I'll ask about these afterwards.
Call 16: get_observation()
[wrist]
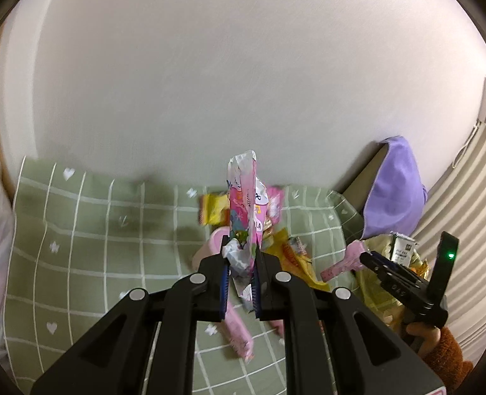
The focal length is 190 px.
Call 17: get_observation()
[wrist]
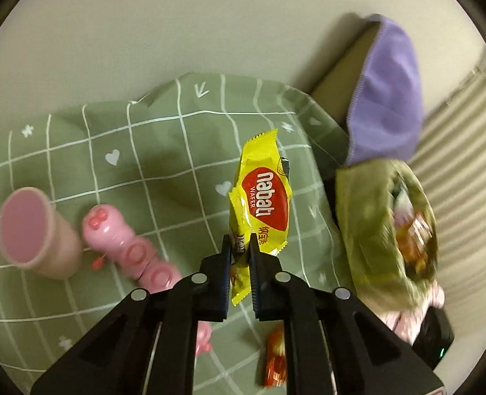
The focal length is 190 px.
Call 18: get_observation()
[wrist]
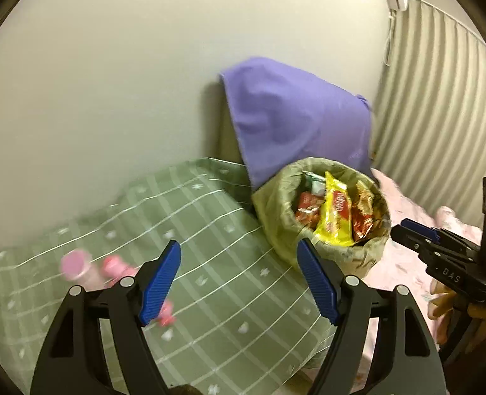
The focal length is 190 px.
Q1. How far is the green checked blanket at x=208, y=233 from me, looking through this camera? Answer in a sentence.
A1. Looking through the camera, the green checked blanket at x=208, y=233 is about 32.2 centimeters away.

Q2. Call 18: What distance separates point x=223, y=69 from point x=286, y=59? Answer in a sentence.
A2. The actual distance between point x=223, y=69 and point x=286, y=59 is close to 21.0 centimeters.

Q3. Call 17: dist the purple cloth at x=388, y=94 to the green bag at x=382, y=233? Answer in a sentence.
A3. A string stretched from the purple cloth at x=388, y=94 to the green bag at x=382, y=233 would measure 20.9 centimeters.

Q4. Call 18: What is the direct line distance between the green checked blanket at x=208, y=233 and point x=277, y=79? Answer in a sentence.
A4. The 3D distance between the green checked blanket at x=208, y=233 and point x=277, y=79 comes to 32.9 centimeters.

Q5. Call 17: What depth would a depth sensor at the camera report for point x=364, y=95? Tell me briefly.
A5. Point x=364, y=95 has a depth from the camera of 20.9 centimeters.

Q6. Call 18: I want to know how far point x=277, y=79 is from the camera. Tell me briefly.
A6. The image puts point x=277, y=79 at a depth of 34.2 centimeters.

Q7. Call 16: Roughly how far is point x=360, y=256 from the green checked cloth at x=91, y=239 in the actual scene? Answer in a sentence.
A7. The real-world distance between point x=360, y=256 and the green checked cloth at x=91, y=239 is approximately 37.8 centimeters.

